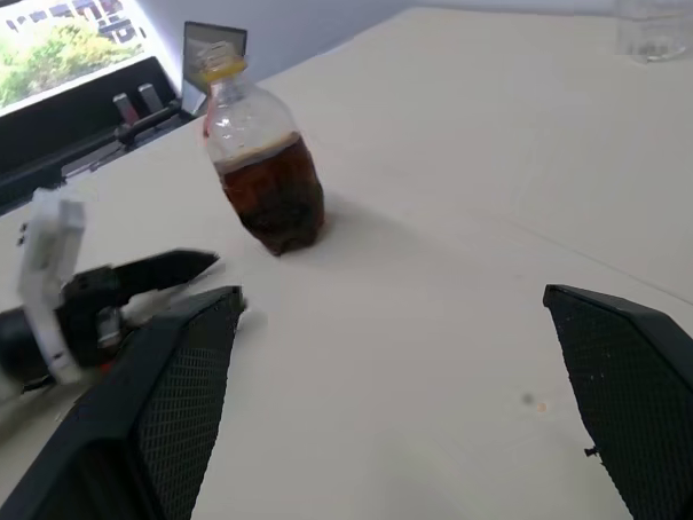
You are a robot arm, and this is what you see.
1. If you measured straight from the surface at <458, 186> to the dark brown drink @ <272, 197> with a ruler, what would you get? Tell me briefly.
Just about 16.0 centimeters.
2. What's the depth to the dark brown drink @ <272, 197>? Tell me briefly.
The depth is 33.4 centimeters.
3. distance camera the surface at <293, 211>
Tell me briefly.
Its depth is about 34.4 centimeters.
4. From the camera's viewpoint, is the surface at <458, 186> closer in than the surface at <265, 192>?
No
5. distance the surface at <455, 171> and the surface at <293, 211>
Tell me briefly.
It's about 15.5 centimeters.
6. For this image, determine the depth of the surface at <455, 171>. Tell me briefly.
The depth is 40.1 centimeters.
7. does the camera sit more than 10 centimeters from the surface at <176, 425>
No
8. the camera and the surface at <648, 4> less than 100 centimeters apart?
Yes
